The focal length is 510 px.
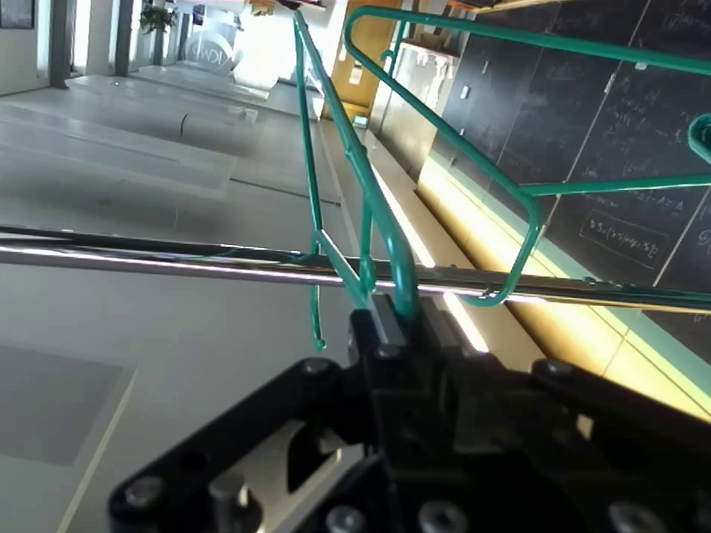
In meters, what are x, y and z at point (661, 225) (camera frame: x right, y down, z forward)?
(1.459, -0.198, 2.612)

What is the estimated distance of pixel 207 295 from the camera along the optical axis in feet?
9.413

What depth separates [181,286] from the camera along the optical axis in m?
2.881

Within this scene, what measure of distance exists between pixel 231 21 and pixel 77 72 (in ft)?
7.912

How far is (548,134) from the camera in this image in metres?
3.763

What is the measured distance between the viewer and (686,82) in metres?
2.644

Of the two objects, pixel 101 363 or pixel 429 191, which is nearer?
pixel 101 363

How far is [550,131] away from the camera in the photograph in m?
3.728

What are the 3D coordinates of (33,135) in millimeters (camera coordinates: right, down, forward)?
(-2295, -940, 3397)

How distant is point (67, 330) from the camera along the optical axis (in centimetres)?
222.6

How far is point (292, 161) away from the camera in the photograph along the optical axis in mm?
6405

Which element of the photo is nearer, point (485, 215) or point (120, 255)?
point (120, 255)

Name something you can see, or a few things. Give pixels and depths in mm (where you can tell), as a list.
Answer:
- green plastic hanger (387,215)
- metal rail (131,260): 335 mm

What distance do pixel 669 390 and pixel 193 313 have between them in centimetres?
229.9

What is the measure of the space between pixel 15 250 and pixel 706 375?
8.611 ft

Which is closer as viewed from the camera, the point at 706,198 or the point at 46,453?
the point at 46,453

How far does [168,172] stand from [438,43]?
16.652 ft

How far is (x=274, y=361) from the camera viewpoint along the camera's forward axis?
2.463 m
